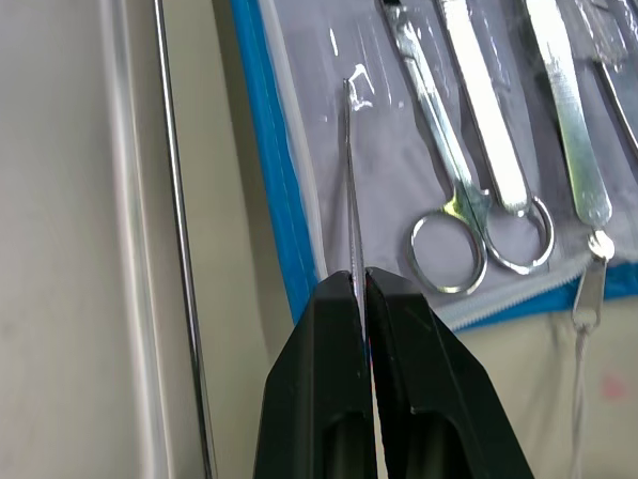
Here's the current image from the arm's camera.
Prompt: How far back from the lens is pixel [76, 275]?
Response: ~142 mm

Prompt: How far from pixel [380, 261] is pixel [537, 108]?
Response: ~70 mm

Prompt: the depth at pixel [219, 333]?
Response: ~135 mm

